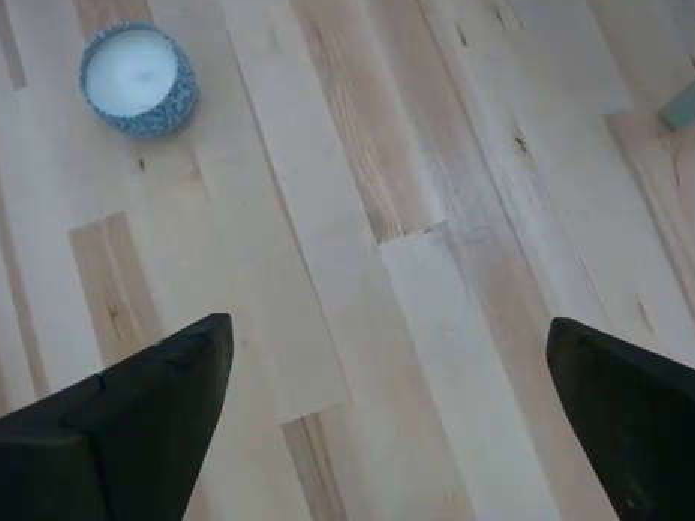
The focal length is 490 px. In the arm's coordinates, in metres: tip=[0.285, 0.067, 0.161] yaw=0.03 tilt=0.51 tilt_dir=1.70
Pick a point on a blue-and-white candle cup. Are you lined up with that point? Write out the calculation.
Blue-and-white candle cup: at (138, 78)
Going straight down, the gripper lands at: (380, 330)
Gap right in the image ~ -0.139 m
Gap up in the image ~ 0.142 m
Image right, in the arm's axes = (cos(yaw), sin(yaw)) = (cos(0.03), sin(0.03)) = (1.000, 0.030)
Image up, in the arm's axes = (-sin(yaw), cos(yaw)) = (-0.030, 1.000)
Move = gap right * image right + gap up * image up = -0.139 * (1.000, 0.030) + 0.142 * (-0.030, 1.000) = (-0.143, 0.138) m
New position = tip + move = (0.285, 0.067) + (-0.143, 0.138) = (0.142, 0.205) m
Distance to move = sqrt((-0.143)**2 + 0.138**2) = 0.199 m
Lined up (within 0.02 m)? 0.199 >= 0.02, so no
